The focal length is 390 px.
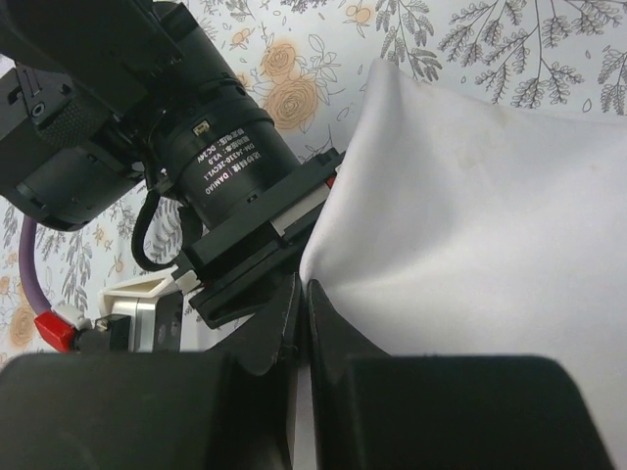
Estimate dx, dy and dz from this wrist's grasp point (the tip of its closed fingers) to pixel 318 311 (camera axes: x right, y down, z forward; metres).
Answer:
(0.005, 0.002, -0.046)

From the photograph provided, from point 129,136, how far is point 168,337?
102mm

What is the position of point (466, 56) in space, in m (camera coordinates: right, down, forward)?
(0.095, -0.108, 0.225)

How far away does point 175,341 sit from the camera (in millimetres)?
204

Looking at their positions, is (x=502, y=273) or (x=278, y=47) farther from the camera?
(x=278, y=47)

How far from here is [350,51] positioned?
261mm

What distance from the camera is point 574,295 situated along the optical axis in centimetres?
17.2

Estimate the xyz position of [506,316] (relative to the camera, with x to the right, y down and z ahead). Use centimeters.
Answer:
(9.2, 3.6, 17.5)

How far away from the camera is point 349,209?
162 millimetres

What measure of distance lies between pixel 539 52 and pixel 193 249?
0.690 feet

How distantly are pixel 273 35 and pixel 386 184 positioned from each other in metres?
0.19

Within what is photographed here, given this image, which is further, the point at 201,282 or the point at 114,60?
the point at 201,282

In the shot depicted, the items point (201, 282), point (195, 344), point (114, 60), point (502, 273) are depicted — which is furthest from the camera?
point (195, 344)

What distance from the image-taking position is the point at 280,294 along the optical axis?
0.396 feet

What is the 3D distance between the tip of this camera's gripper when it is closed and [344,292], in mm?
24

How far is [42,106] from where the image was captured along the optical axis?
155 mm

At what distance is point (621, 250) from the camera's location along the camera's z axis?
16.9cm

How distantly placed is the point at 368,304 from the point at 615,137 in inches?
5.64

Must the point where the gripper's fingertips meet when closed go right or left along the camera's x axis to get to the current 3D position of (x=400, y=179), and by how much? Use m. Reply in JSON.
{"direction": "right", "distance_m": 0.046}

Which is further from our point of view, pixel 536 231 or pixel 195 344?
pixel 195 344

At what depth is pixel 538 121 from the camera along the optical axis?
7.68 inches

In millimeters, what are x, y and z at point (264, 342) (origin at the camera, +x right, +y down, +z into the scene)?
(-9, 22, 83)

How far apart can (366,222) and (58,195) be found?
0.15 m

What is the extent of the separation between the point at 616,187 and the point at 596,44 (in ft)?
0.26

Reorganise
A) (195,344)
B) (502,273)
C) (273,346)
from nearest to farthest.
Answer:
(273,346)
(502,273)
(195,344)

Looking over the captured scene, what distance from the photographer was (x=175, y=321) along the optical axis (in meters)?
0.20

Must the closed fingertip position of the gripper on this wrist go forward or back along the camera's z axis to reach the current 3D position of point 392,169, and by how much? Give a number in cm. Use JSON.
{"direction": "forward", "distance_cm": 3.0}
